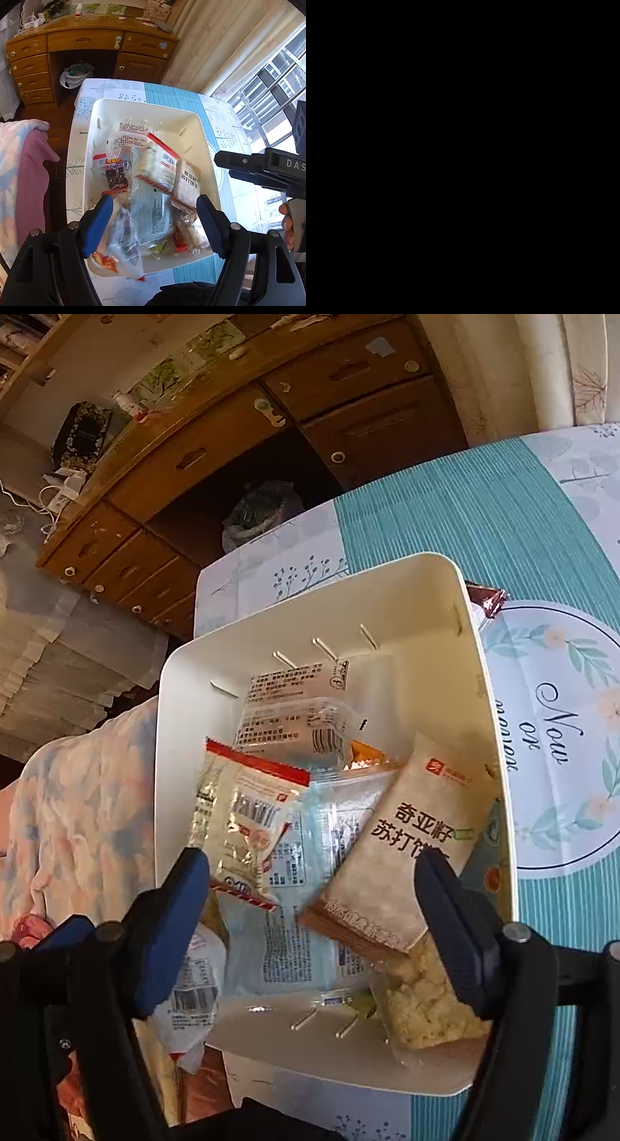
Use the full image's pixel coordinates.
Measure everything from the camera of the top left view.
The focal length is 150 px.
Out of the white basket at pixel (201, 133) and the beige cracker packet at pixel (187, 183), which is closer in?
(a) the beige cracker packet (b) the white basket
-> a
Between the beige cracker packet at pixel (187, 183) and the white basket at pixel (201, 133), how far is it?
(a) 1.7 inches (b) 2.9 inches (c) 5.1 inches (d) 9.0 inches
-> c
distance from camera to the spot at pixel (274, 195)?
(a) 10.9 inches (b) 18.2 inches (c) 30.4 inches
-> b
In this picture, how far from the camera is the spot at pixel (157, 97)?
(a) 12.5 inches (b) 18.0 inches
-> b
